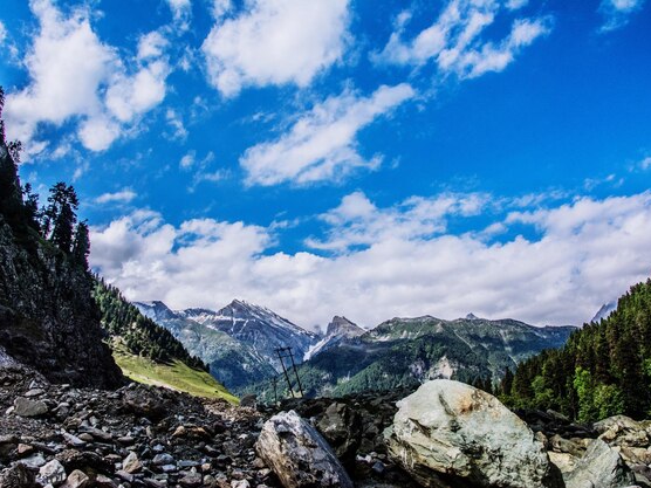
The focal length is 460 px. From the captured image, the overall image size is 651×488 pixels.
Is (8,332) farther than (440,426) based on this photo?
Yes

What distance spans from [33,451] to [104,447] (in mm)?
2251

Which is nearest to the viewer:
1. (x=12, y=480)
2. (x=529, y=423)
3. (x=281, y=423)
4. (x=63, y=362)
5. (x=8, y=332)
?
(x=12, y=480)

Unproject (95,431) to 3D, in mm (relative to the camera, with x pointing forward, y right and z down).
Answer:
(15683, -7868, 6412)

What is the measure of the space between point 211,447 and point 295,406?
111 feet

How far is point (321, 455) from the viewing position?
15735 millimetres

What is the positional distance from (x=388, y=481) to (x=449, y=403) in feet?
13.5

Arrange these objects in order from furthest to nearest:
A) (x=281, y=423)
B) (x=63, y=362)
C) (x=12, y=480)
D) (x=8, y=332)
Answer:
(x=63, y=362)
(x=8, y=332)
(x=281, y=423)
(x=12, y=480)

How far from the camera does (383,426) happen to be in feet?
111

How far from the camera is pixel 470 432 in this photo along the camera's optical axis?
59.1 ft

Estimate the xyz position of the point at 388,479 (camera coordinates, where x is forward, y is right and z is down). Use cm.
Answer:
(1914, 263, 987)

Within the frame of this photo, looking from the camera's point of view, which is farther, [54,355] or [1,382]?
[54,355]

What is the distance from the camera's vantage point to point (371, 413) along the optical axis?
146ft

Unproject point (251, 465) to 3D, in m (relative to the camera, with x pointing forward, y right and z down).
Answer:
(16.09, -2.61, 7.79)

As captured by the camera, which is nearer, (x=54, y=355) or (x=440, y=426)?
(x=440, y=426)

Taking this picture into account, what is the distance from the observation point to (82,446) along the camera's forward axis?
14080 mm

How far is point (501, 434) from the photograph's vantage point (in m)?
18.0

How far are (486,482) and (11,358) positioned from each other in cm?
6501

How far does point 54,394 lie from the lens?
20425mm

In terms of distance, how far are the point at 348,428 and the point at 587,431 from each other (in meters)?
41.5

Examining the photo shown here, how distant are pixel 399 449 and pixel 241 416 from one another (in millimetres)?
28281

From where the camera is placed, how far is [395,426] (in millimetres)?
19717

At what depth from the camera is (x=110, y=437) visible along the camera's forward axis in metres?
15.5
